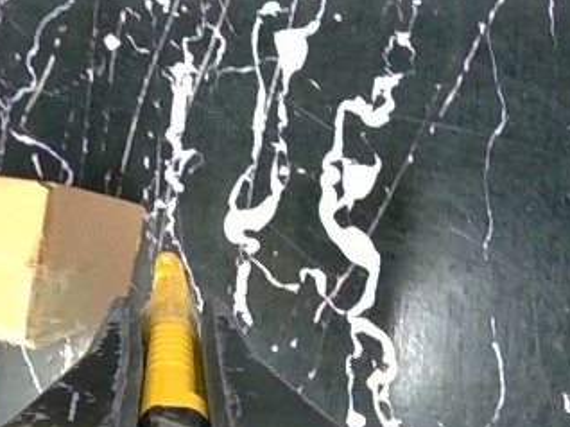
From the camera's point of view, which is nearer: the yellow utility knife at (174, 332) or the spot at (241, 104)?
the yellow utility knife at (174, 332)
Is the spot at (497, 313) in front of the spot at (74, 408), as seen from the camera?
no
Find the distance between the yellow utility knife at (174, 332) and the spot at (497, 313). No need to be exact. Say it as you would aloud.
one hundred ninety-two millimetres
the camera and the spot at (423, 85) less than 100 millimetres apart?
no
what's the gap in depth from the spot at (217, 329) to the spot at (492, 311)
No need to be exact. Say it as you would aloud.
one hundred sixty-seven millimetres
Find the depth of the spot at (341, 383). No need to be exact. Say it as you would aloud.
two hundred ninety-one millimetres
How far is the spot at (423, 85) to the spot at (341, 383)? No need to be exact. Say it as you would aloud.
one hundred twenty-six millimetres
